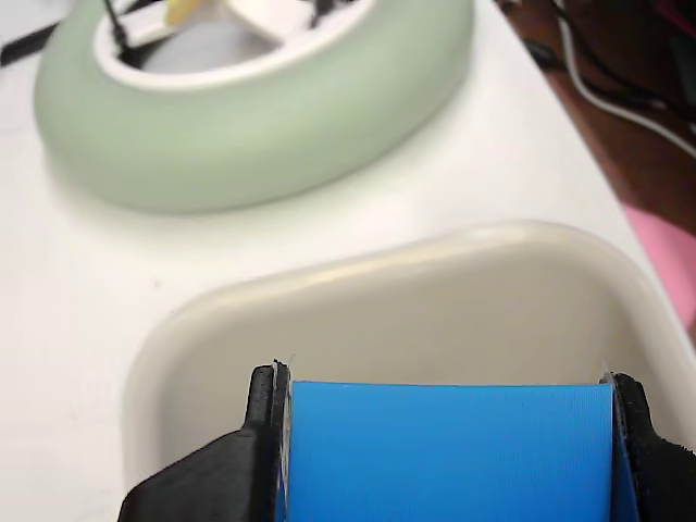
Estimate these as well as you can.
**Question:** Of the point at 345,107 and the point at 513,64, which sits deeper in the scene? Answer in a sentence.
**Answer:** The point at 513,64 sits farther back.

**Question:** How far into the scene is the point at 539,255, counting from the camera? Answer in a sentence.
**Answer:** Its depth is about 0.266 m.

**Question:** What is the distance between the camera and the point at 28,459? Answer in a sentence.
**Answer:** I'd estimate 0.319 m.

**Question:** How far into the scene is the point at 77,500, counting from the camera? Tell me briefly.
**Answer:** 0.303 m or so.

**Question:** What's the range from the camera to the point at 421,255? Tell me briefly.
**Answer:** 0.264 m from the camera.

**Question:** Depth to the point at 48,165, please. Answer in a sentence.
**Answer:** It's 0.455 m away.

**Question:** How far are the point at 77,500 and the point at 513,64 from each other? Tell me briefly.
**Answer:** Around 0.356 m.

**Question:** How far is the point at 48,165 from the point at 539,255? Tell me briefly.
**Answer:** Looks like 0.340 m.

